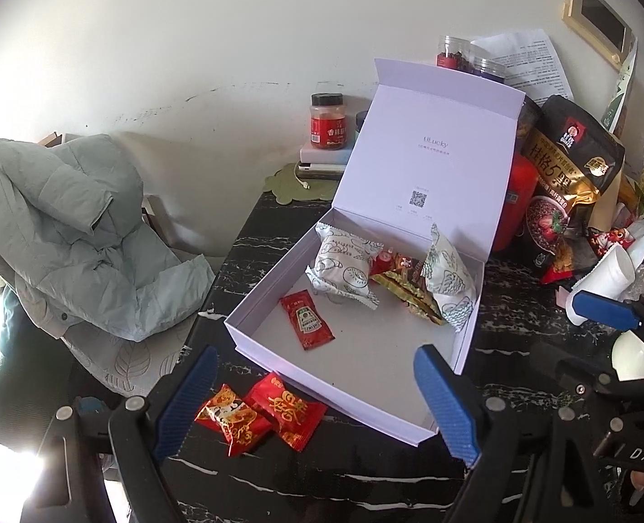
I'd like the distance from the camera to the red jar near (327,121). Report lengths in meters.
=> 0.468
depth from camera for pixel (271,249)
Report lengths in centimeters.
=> 41.7
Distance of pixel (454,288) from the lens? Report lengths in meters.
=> 0.264
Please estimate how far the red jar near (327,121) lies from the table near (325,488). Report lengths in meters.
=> 0.542
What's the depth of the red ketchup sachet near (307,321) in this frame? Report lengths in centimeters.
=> 31.3
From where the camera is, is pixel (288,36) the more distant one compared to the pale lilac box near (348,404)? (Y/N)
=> Y
